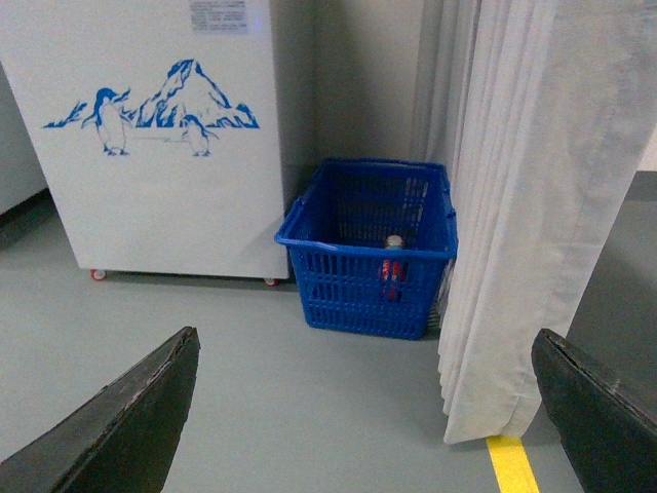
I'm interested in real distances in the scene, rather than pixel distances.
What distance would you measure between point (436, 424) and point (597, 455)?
0.67 metres

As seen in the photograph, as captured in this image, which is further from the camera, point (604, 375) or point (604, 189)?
point (604, 189)

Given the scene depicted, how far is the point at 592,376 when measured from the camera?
0.08 meters

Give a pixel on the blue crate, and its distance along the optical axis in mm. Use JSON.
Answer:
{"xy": [339, 271], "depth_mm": 782}

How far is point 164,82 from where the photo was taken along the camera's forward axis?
0.74 m

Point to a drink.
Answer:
(391,269)

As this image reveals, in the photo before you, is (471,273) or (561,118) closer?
(561,118)

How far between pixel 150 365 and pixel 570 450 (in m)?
0.09

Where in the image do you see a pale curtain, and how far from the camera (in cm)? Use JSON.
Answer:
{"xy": [533, 205], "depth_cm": 41.5}

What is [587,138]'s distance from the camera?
382mm

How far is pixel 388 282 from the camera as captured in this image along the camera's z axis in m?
0.78

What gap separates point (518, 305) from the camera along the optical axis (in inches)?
18.92

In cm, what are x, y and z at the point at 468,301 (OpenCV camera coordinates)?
(18.6, 6.7, 54.2)

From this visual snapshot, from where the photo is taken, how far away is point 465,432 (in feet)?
2.07

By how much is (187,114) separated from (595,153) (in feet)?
2.18

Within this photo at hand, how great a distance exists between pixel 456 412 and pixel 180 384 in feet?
1.99

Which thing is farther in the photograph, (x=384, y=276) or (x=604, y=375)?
(x=384, y=276)

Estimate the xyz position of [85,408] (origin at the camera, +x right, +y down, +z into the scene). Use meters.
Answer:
(-0.044, 0.028, 0.073)

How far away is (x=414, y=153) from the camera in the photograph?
3.719 feet

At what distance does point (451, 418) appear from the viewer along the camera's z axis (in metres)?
0.63
